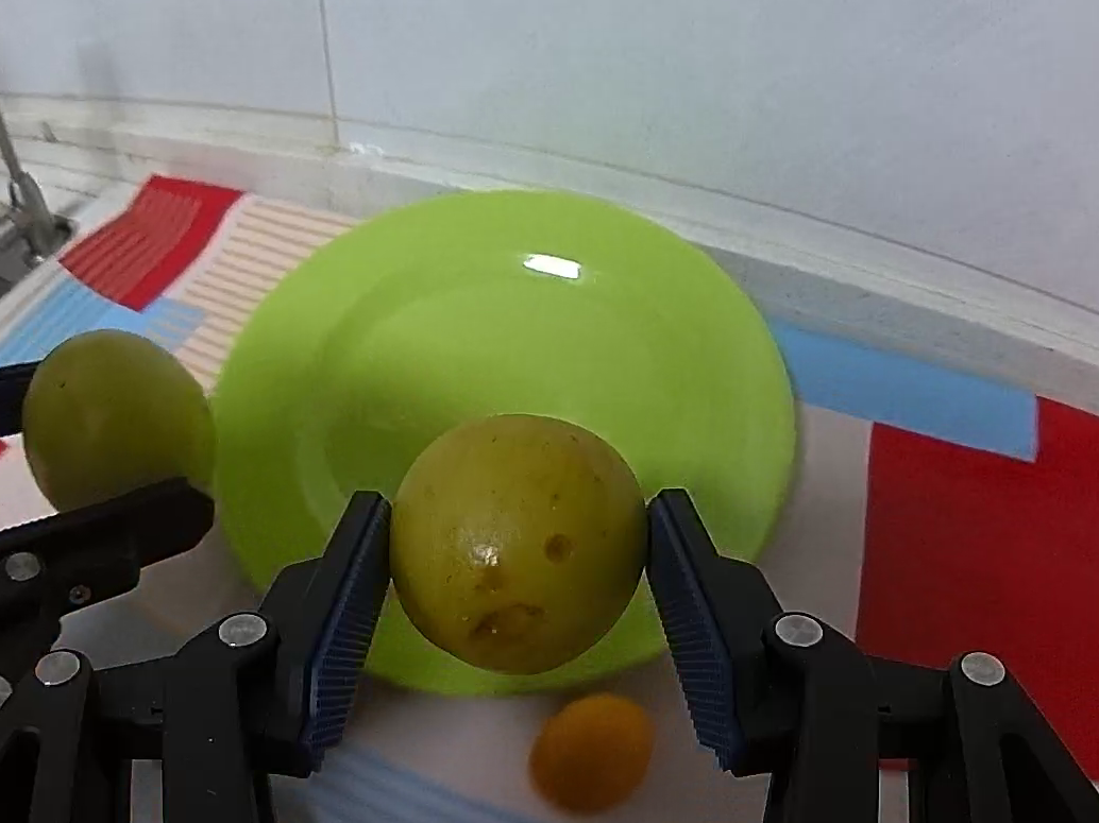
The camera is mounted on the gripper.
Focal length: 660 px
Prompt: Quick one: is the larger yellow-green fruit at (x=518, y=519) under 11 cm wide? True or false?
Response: true

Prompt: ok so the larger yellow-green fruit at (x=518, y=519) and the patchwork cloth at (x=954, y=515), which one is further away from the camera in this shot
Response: patchwork cloth

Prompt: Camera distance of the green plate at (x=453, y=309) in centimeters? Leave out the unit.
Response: 29.1

